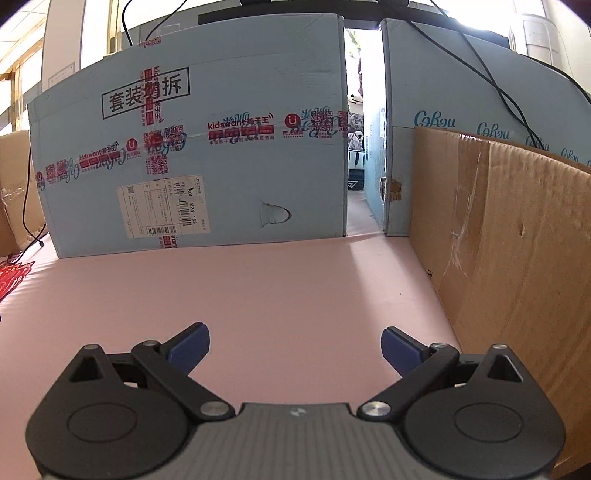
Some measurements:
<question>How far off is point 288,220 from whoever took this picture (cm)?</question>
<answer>33.7 cm</answer>
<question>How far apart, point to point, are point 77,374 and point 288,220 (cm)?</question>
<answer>29.5 cm</answer>
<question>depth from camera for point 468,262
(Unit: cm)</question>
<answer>16.6 cm</answer>
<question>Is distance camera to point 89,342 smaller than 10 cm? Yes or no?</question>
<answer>no</answer>
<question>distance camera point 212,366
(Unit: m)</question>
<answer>0.179 m</answer>
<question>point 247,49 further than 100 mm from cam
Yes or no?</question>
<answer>yes</answer>
